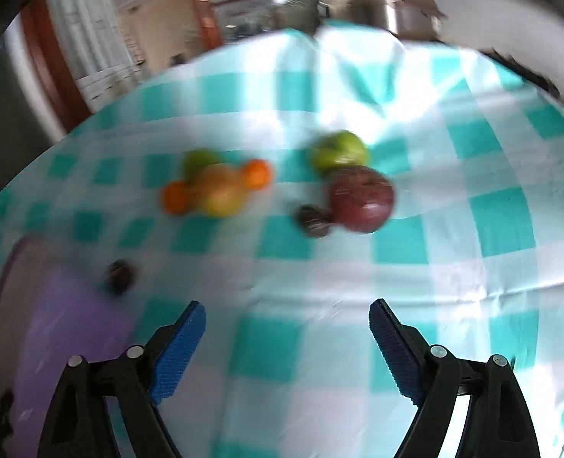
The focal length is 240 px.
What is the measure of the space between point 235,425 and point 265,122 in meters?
0.341

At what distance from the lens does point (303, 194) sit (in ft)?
0.901

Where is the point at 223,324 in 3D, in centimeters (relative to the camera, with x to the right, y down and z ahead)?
(-5.2, 8.3, 19.2)

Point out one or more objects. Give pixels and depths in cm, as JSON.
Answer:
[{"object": "checked tabletop", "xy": [460, 225], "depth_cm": 17.0}]

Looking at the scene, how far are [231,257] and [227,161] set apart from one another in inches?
6.41

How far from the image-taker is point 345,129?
282 millimetres

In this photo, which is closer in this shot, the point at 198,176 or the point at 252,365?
the point at 252,365

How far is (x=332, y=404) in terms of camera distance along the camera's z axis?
0.134 meters

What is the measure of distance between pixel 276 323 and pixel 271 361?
3.3 cm

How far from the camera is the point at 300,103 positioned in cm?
27.5

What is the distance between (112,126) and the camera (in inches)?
12.10

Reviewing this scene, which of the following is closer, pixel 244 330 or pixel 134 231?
pixel 244 330

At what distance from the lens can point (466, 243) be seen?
0.539 feet

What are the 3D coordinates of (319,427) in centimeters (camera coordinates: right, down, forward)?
(2.6, 14.3, 12.4)

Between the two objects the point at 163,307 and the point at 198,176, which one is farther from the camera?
the point at 198,176

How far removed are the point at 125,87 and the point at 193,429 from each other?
95.43 inches

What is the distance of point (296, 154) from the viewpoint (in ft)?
1.037

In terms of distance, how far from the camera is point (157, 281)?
23.6cm
